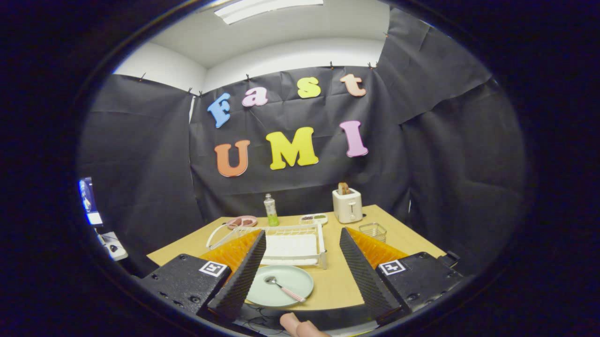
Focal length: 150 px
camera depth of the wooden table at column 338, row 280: 28.6 cm
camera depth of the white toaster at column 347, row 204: 70.4 cm
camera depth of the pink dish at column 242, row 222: 81.4 cm
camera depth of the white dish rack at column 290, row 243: 55.7 cm
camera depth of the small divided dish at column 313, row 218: 83.4 cm
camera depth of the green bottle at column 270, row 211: 81.2 cm
